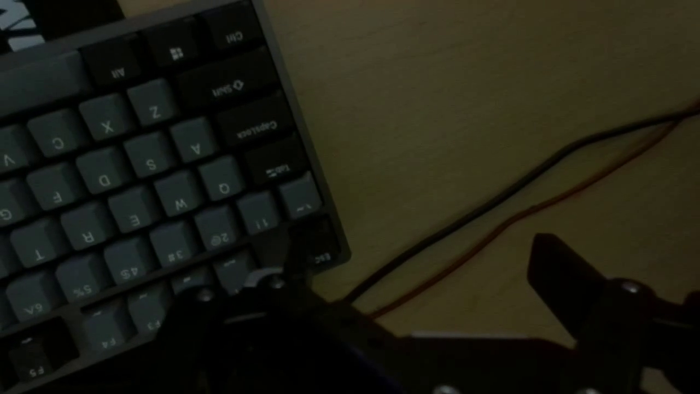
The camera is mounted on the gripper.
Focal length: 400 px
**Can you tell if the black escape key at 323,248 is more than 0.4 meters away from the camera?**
No

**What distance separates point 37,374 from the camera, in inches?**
6.6 inches

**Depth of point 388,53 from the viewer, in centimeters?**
20.4 centimeters

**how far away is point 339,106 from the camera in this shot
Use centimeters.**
20.5 centimeters

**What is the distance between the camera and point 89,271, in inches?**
6.6 inches

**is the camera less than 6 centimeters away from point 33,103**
No

